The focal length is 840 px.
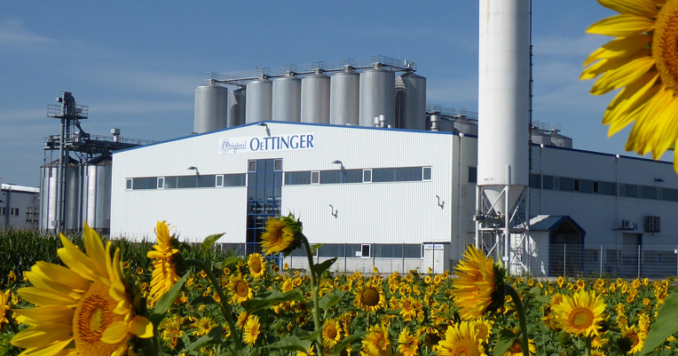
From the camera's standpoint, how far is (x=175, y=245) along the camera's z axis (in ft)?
8.82

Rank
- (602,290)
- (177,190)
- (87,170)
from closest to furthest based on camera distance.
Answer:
(602,290)
(177,190)
(87,170)

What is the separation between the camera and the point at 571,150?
36.1 meters

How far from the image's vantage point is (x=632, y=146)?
1.20 m

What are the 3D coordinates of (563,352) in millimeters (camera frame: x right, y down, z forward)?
(1183, 919, 4360)

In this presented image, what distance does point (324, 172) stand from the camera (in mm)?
36508

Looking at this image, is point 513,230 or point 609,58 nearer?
point 609,58

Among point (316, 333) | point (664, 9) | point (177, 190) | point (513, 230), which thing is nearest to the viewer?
point (664, 9)

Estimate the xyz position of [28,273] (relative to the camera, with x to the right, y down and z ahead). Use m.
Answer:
(-0.48, 0.15, 1.32)

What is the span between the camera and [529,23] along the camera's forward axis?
103 feet

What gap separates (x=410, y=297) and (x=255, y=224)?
1251 inches

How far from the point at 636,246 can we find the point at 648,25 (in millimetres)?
37659

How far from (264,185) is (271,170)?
79 centimetres

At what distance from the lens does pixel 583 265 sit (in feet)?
110

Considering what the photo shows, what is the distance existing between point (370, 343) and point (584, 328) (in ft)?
3.13

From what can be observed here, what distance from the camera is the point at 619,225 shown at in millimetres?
36966

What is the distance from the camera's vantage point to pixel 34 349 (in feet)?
4.36

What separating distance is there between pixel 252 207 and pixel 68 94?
20105mm

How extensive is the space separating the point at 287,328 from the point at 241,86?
47.4 meters

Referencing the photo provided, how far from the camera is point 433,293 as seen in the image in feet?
24.6

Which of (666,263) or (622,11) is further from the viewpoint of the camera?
(666,263)

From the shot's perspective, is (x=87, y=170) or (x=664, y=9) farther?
(x=87, y=170)

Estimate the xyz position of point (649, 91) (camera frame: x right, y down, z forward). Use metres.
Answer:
(0.46, -0.13, 1.23)
